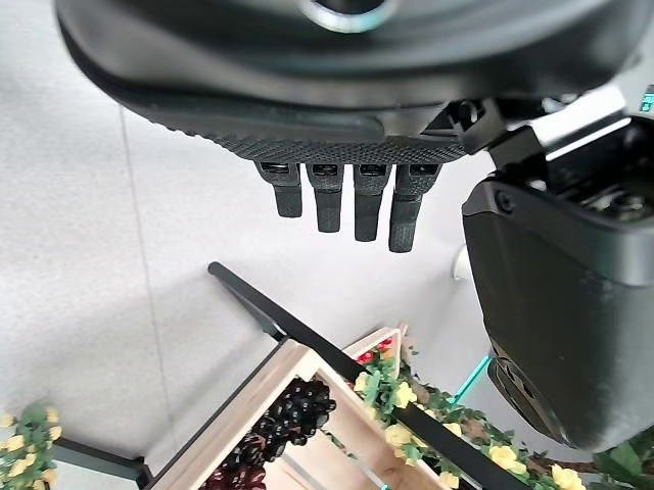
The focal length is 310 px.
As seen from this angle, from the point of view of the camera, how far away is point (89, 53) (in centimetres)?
4.7

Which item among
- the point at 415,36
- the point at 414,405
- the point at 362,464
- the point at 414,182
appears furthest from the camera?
the point at 362,464

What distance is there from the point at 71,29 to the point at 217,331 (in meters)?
0.788

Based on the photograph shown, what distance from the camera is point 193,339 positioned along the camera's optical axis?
71.6 cm

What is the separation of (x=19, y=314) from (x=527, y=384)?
2.258 feet

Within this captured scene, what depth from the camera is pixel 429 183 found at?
127 millimetres

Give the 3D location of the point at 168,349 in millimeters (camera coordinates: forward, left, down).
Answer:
(678, 383, 202)

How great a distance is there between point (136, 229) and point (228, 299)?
0.261 meters

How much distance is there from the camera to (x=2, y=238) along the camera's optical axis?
0.441 m

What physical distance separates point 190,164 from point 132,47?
61.7 cm

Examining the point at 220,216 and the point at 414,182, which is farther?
the point at 220,216

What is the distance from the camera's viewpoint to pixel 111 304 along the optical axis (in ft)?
1.876

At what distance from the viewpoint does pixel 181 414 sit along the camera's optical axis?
2.482 ft

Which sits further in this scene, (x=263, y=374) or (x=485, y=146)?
(x=263, y=374)

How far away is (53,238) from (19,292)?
3.79 inches

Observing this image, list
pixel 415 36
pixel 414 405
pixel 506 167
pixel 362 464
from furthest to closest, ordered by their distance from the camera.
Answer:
pixel 362 464
pixel 414 405
pixel 506 167
pixel 415 36

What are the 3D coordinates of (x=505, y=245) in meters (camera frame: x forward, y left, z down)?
(0.065, -0.034, -0.002)

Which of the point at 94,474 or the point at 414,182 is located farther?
the point at 94,474

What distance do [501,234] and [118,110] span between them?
2.018ft

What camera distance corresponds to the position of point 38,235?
1.538 feet

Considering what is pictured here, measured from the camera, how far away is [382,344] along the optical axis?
4.039 ft

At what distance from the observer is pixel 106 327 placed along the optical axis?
1.895ft

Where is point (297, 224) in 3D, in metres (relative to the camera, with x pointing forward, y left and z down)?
(0.827, 0.123, -0.088)
